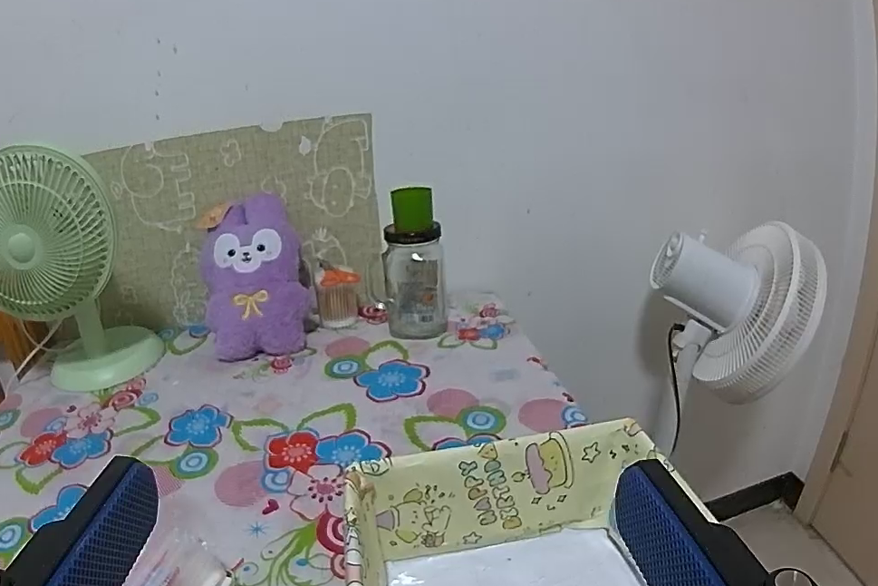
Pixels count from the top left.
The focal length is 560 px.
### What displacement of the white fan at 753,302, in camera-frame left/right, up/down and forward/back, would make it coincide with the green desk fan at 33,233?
92.3 cm to the left; 7.5 cm up; 15.7 cm back

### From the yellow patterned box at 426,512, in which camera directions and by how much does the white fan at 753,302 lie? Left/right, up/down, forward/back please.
50.9 cm to the right; 13.6 cm up; 34.3 cm forward

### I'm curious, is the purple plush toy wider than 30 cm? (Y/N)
N

